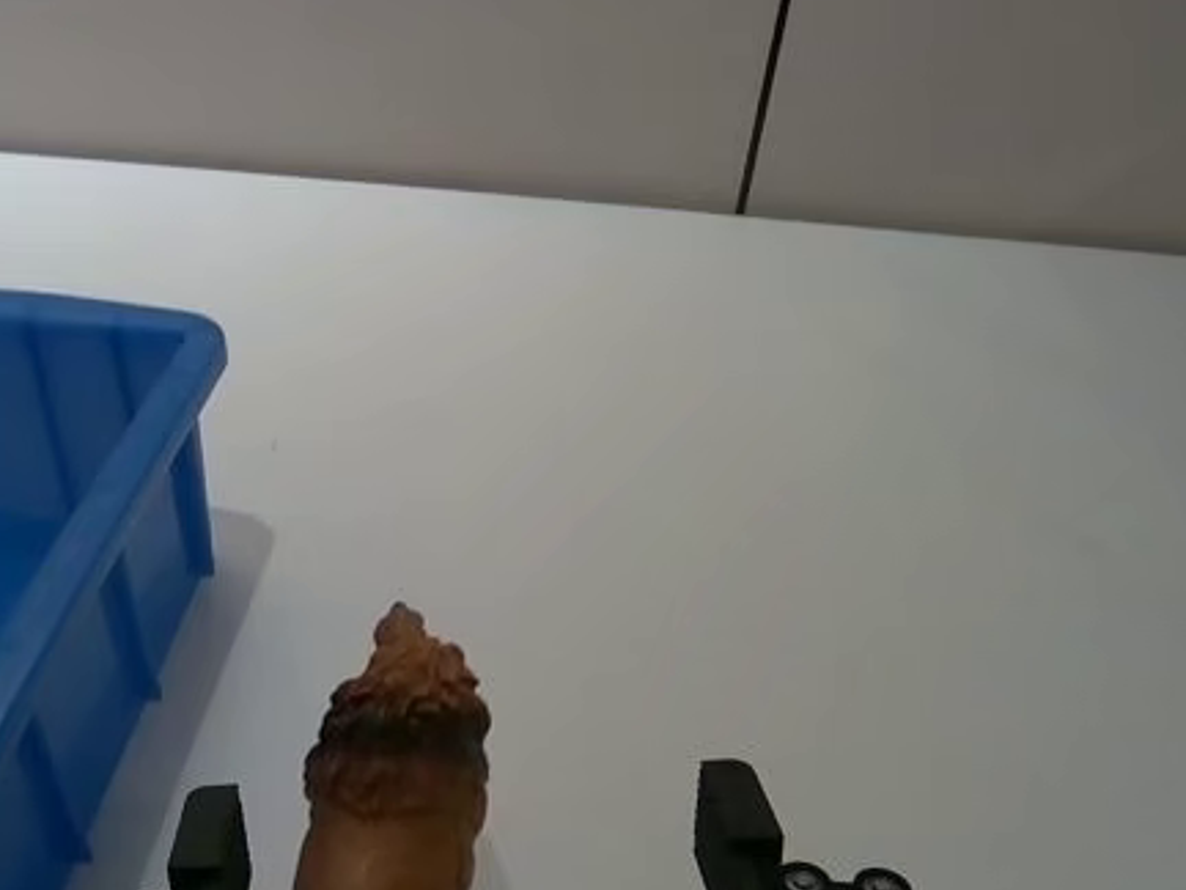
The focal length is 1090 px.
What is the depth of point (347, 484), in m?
0.35
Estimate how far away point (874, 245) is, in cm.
48.6
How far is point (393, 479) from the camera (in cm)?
35.0
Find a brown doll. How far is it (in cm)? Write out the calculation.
Position in the image: (399, 762)
Edge pixels: (308, 832), (472, 866)
Size in the image = √((472 - 308)² + (866 - 832)²) = 167 px
Real size ≈ 3.0 cm
Depth = focal length × real size / size in the image = 1090 × 3.0 / 167 = 19.6 cm
